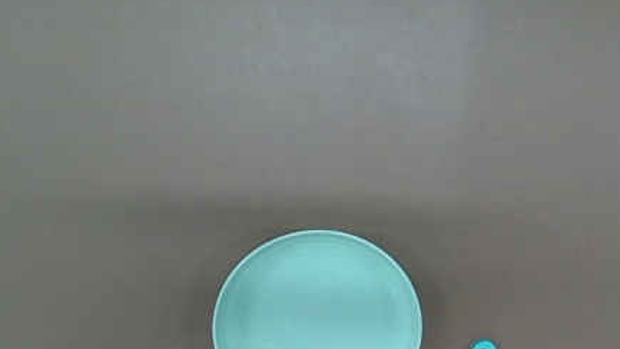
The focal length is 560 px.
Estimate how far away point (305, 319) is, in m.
0.545
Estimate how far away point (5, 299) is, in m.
0.524
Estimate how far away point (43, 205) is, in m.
0.512
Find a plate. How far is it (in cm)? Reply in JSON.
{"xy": [318, 316], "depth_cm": 54.6}
